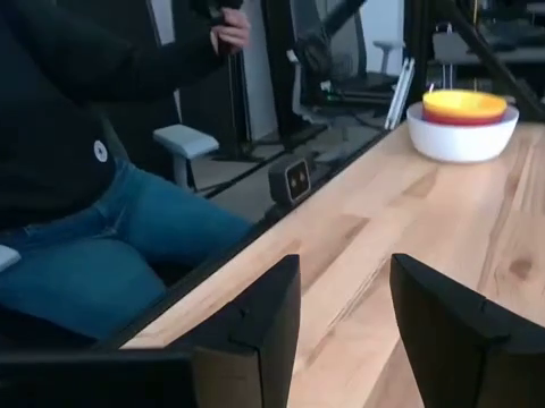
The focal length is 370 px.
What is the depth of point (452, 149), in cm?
52.4
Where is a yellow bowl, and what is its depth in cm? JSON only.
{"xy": [451, 103], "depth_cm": 56.9}
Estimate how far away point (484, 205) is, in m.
0.432
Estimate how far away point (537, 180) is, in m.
0.474
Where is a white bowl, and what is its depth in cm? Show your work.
Position in the image: (451, 143)
Edge pixels: (409, 131), (511, 135)
Apparent size = √((511 - 409)² + (135 - 131)²) = 102 px
Physical size ≈ 14.3 cm
Depth = focal length × physical size / apparent size = 370 × 14.3 / 102 = 51.9 cm
